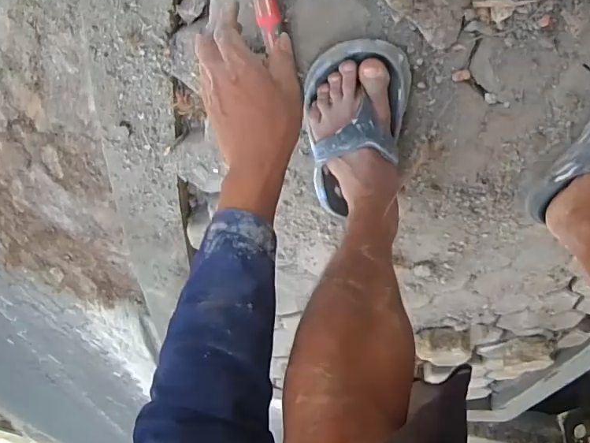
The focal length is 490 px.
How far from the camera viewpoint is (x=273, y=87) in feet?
1.24

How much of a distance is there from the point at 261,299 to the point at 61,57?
89.1cm

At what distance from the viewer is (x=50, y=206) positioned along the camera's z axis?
1457mm

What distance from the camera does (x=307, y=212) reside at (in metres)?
0.73

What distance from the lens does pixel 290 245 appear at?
2.691 ft

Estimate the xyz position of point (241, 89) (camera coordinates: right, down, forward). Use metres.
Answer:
(-0.046, -0.102, 0.377)

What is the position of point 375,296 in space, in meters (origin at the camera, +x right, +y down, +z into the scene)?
(0.067, 0.065, 0.410)

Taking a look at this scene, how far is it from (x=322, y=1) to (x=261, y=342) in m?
0.34

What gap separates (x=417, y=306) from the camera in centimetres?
92.0

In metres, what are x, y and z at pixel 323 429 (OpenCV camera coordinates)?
(0.010, 0.128, 0.282)

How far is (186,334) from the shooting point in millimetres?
335

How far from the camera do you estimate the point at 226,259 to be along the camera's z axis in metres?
0.35

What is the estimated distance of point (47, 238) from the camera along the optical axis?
5.320 feet

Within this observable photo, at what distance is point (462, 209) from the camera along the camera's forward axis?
25.95 inches
